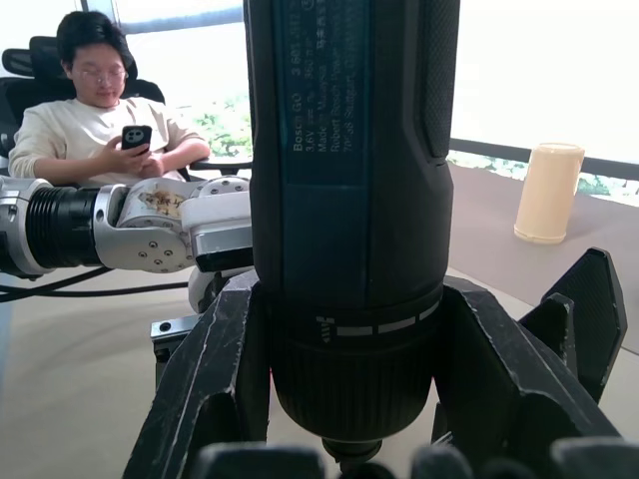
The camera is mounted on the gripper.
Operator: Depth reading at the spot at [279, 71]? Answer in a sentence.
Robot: The spot at [279, 71] sits about 6.4 cm away.
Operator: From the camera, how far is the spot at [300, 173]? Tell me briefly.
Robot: Maybe 6.7 cm.
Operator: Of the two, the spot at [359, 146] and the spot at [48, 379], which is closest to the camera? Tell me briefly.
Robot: The spot at [359, 146], it seems.
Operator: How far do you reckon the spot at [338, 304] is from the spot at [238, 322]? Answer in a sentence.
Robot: It's about 1.8 cm.
